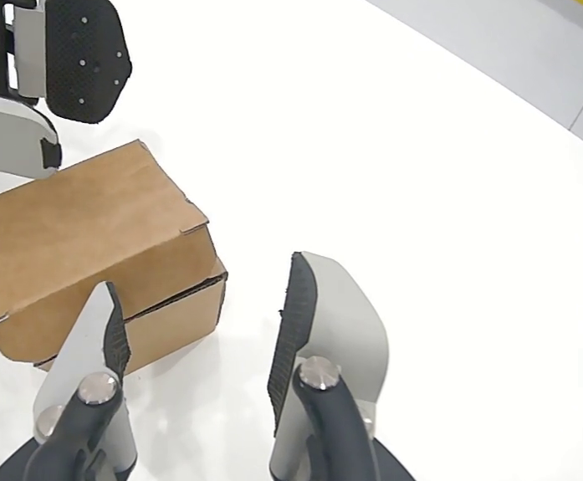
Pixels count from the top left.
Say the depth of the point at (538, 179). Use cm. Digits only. 33.4
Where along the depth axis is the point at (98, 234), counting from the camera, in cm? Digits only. 14.0
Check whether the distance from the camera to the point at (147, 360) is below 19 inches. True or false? true
